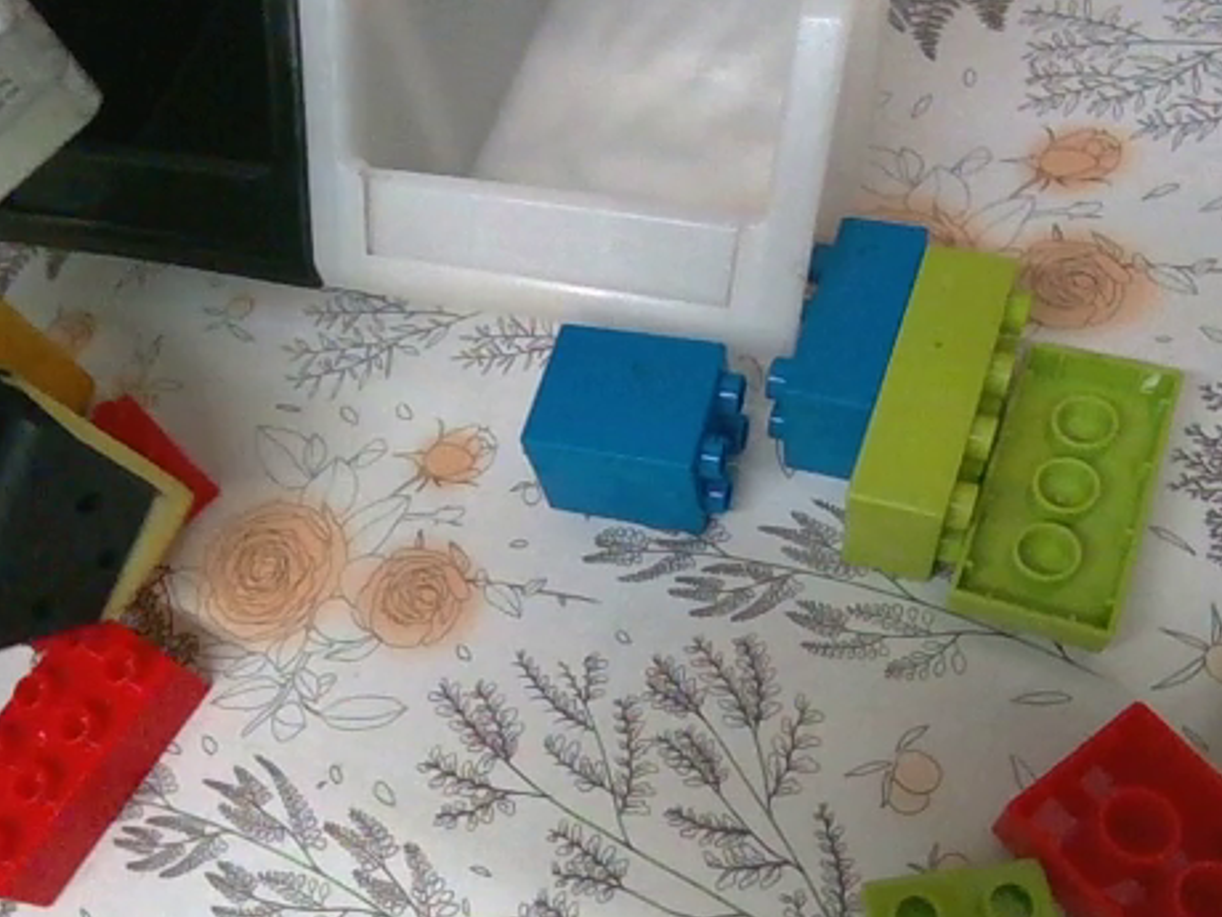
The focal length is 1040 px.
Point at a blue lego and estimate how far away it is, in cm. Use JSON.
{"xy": [633, 429], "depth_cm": 22.0}
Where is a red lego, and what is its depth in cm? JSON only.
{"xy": [38, 788], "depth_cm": 23.1}
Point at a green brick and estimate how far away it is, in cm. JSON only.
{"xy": [1069, 482], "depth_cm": 21.8}
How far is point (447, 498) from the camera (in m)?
0.261
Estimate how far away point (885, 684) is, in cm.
21.9
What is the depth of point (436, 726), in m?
0.238
